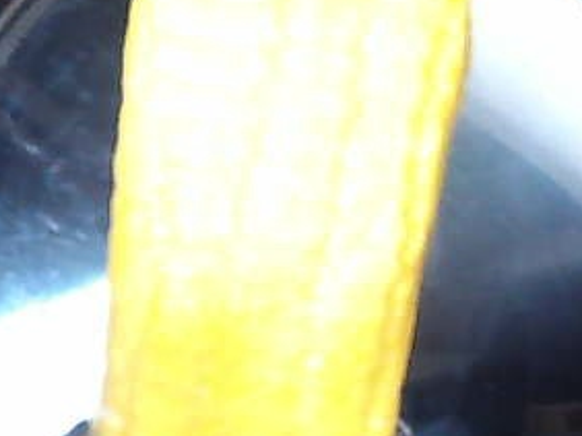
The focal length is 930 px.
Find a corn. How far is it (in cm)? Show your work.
Location: (275, 244)
Opposite edges: (109, 248), (419, 278)
Apparent size = √((419 - 109)² + (278 - 248)²) = 311 px
Real size ≈ 3.5 cm
Distance from the camera = focal length · real size / apparent size = 930 · 3.5 / 311 = 10.5 cm
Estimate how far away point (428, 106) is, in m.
0.10
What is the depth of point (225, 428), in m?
0.10
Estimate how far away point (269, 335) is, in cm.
10.3
